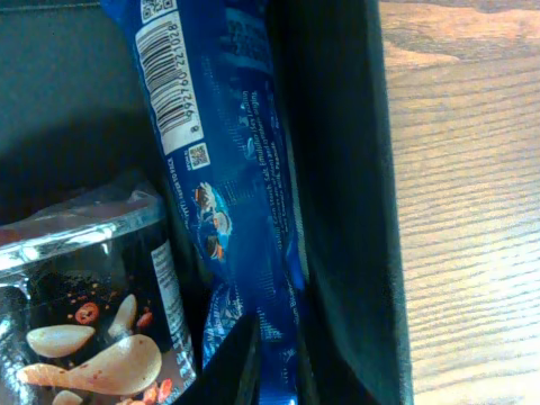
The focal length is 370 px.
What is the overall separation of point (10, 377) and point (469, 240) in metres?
0.18

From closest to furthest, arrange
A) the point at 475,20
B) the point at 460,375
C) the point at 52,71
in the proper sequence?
the point at 52,71 → the point at 475,20 → the point at 460,375

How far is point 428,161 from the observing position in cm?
16.5

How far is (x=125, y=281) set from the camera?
96 mm

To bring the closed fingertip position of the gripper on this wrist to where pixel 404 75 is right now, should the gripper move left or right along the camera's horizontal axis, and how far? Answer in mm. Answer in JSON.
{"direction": "right", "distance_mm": 58}

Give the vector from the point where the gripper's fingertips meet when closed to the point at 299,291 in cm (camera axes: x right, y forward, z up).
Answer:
(0.7, 0.3, 1.0)

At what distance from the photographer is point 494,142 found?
17.0 centimetres

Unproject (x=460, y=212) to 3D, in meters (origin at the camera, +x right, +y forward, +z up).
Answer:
(0.091, 0.172, -0.005)

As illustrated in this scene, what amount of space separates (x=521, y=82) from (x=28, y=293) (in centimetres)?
20.9

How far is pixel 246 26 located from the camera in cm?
10.0

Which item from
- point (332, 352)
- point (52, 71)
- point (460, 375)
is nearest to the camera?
point (332, 352)

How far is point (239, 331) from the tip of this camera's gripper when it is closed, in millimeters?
17

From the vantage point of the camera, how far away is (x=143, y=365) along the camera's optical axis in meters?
0.10

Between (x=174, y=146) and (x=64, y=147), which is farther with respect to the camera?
(x=64, y=147)

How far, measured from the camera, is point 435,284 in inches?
6.87

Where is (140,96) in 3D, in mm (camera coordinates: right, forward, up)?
(-48, 135, 39)

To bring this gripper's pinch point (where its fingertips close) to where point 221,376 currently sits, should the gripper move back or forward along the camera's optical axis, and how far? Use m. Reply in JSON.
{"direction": "back", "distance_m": 0.033}

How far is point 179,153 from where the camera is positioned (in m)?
0.10

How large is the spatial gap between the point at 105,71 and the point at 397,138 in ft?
0.40

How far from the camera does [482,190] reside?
0.17 meters

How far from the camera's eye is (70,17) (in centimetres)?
12.7

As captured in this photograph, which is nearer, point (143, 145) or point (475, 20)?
point (143, 145)

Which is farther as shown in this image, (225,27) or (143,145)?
(143,145)

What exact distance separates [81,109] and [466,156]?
16.4 centimetres

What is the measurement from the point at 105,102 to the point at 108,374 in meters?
0.09

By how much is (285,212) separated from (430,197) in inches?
3.82

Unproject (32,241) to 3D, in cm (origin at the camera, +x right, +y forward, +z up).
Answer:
(-5.6, 8.6, -0.9)
